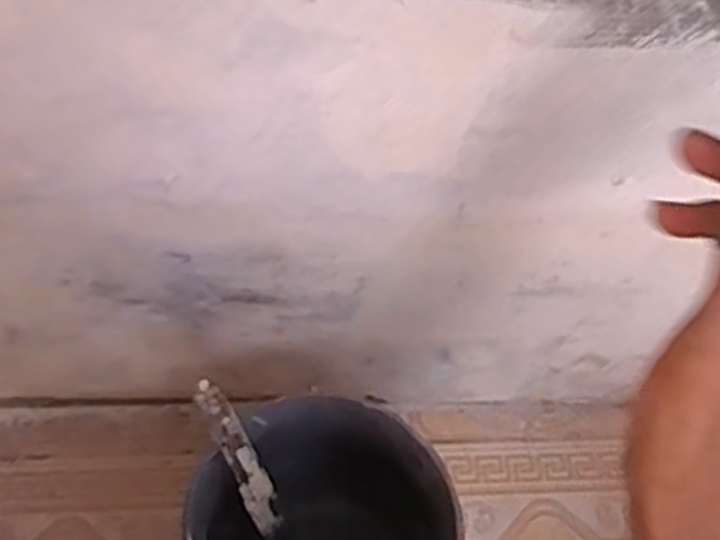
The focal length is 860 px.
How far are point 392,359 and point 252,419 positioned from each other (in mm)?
150

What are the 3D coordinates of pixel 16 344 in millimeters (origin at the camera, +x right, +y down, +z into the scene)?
(-265, 57, 664)

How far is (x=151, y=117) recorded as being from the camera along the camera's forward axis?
0.419 meters

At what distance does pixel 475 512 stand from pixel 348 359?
183mm

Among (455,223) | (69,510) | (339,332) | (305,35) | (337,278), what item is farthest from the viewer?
(69,510)

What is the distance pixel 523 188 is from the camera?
0.472 metres

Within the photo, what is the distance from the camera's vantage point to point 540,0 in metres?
0.349

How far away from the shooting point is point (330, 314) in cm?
62.0

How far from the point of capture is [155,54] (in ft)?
1.240

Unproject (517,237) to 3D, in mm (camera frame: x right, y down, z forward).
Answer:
(96, -20, 521)

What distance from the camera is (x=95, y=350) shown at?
2.228 ft

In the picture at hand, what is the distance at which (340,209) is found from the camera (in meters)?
0.492

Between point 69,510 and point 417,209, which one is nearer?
point 417,209

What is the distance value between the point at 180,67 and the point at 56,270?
0.753ft

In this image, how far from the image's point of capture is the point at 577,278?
56.3cm

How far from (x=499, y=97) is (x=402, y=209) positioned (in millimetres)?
109

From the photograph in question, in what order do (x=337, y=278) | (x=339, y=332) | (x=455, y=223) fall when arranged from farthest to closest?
1. (x=339, y=332)
2. (x=337, y=278)
3. (x=455, y=223)

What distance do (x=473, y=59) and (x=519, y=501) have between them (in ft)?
1.586

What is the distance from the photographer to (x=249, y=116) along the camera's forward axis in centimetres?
41.5

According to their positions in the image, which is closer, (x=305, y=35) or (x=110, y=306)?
(x=305, y=35)

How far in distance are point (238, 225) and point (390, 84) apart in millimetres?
155

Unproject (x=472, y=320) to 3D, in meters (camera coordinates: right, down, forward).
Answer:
(0.084, 0.037, 0.634)

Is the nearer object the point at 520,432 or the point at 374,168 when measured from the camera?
the point at 374,168
